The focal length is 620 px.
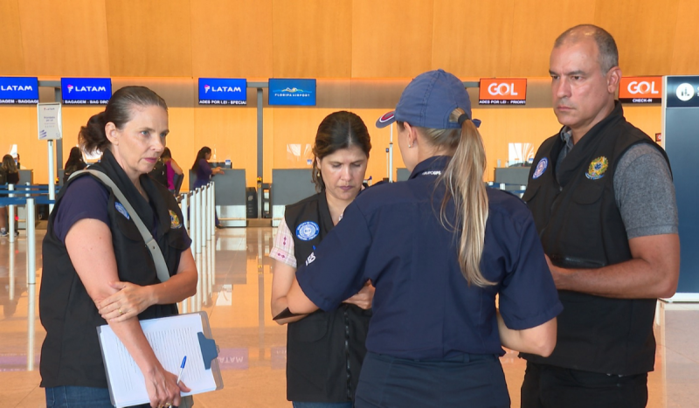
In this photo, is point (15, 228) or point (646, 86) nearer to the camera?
point (15, 228)

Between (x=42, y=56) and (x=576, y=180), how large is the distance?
580 inches

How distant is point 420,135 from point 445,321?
45 cm

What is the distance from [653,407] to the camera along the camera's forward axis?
11.9 feet

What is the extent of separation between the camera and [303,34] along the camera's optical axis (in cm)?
1465

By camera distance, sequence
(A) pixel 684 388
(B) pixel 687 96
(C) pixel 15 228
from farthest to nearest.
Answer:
(C) pixel 15 228
(B) pixel 687 96
(A) pixel 684 388

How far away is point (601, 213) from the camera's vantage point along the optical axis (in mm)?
1942

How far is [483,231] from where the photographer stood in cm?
139

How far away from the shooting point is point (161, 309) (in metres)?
2.02

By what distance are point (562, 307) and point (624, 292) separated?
493mm

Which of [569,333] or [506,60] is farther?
[506,60]

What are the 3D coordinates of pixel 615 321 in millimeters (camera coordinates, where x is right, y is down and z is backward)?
(839, 369, -1963)

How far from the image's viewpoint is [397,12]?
1461 centimetres

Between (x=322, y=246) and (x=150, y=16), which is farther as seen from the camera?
(x=150, y=16)

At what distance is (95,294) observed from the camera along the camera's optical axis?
177cm

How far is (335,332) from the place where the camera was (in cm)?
203

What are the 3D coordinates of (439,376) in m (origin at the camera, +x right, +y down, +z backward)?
(0.21, 0.40, -1.46)

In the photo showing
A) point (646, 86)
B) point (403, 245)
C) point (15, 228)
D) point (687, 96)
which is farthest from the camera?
point (646, 86)

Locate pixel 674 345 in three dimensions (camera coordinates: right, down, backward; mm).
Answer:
(2503, 1092, -4801)

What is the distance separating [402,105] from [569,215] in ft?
2.61

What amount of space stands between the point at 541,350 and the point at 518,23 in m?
14.4

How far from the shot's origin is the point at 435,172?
1473mm

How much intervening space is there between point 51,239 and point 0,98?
45.5ft
